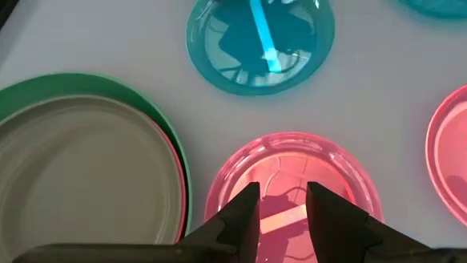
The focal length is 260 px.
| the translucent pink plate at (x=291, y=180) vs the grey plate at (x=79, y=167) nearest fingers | The translucent pink plate |
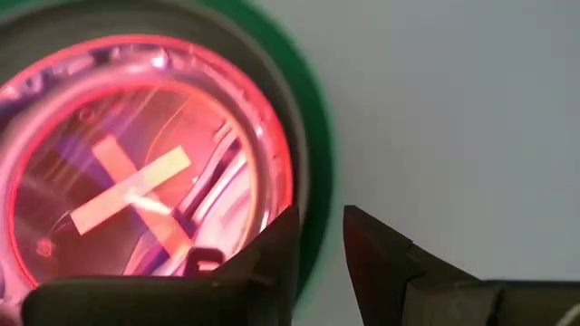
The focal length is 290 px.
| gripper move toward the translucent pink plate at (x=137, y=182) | Left by 8 cm, then up by 0 cm, then forward by 3 cm |
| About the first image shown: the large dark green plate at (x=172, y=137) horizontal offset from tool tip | Left by 9 cm |
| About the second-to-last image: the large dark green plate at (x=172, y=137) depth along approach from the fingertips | 12 cm |
